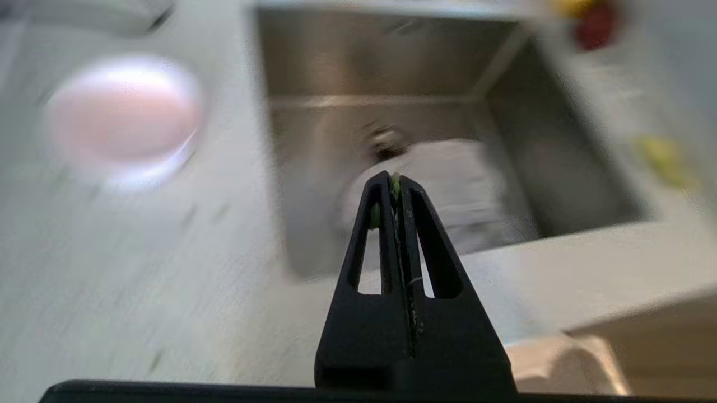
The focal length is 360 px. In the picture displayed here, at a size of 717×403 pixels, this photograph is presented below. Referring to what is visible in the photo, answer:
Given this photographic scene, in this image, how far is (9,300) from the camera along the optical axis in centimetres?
29.9

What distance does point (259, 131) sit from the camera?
17.38 inches

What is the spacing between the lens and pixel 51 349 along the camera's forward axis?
0.289 meters

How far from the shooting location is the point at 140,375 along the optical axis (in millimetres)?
294

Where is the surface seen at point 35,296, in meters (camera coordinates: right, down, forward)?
(-0.278, 0.081, 0.305)

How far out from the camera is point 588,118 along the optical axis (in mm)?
567

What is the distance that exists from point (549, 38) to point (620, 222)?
33.1 cm

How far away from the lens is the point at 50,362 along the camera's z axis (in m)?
0.285

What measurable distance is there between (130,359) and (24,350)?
78 mm

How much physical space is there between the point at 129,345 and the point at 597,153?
2.163ft

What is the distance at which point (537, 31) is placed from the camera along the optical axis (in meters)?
0.630

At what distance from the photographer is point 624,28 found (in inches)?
24.98

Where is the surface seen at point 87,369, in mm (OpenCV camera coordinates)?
(-221, 135, 288)

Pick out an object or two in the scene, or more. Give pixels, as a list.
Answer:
- bowl (122,115)
- sink (392,72)
